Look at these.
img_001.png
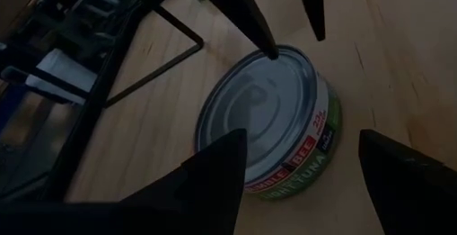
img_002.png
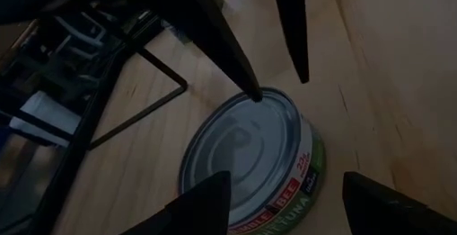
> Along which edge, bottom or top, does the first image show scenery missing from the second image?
bottom
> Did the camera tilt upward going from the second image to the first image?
no
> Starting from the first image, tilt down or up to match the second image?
up
